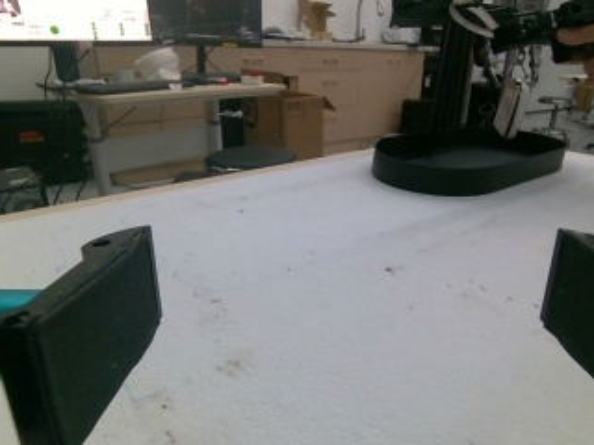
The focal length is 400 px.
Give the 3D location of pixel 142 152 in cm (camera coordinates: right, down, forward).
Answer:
(-74.4, -33.5, 195.9)

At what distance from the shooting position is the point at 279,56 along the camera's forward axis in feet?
8.497

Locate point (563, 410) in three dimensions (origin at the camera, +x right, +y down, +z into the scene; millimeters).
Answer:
(111, 78, 162)

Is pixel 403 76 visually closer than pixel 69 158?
No

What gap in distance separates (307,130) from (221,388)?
2.262 metres

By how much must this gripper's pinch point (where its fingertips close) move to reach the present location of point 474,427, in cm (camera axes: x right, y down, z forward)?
(5.6, 7.3, 4.2)

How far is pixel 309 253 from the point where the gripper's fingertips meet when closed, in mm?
182

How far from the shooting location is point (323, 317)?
0.222 m

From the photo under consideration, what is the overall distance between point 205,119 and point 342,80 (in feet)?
4.067

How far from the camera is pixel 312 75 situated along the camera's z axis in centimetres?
277.7

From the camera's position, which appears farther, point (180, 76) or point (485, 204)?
point (180, 76)

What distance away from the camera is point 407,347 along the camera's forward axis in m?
0.199

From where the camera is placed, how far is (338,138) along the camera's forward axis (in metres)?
3.094

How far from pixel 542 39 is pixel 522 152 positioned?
18.5 centimetres

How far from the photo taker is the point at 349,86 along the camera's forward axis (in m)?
3.002

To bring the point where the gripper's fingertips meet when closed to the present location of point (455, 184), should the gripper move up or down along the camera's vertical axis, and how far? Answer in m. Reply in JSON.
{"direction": "up", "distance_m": 0.046}

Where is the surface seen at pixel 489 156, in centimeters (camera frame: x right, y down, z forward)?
(27.3, -9.4, 56.2)

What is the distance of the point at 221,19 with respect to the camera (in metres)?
1.836

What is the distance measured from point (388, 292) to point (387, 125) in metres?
3.301

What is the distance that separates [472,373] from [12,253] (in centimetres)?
31.1

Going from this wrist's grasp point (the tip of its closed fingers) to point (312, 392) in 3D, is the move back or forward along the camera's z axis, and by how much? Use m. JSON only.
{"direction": "forward", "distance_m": 0.060}

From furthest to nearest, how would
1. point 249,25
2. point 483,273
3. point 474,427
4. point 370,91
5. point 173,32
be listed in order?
point 370,91
point 249,25
point 173,32
point 483,273
point 474,427

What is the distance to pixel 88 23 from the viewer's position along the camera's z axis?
1483 millimetres

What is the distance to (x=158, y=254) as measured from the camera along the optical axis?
0.293m

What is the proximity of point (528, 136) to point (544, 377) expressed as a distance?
19.84 inches

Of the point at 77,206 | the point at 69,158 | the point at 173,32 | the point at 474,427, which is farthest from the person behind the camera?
the point at 69,158
